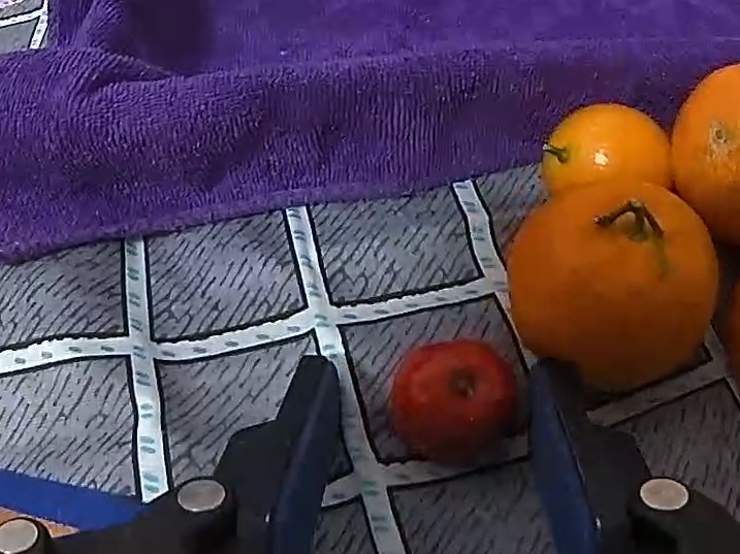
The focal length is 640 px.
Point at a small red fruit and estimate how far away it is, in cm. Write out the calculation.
Location: (453, 398)
Edges: (398, 435), (503, 361)
Size in the image = √((503 - 398)² + (435 - 361)²) = 128 px
Real size ≈ 2.3 cm
Depth = focal length × real size / size in the image = 640 × 2.3 / 128 = 11.5 cm
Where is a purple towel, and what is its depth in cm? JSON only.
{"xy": [361, 7], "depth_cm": 20.6}
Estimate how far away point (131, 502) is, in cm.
10.0
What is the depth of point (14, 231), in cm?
12.4
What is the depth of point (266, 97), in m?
0.130
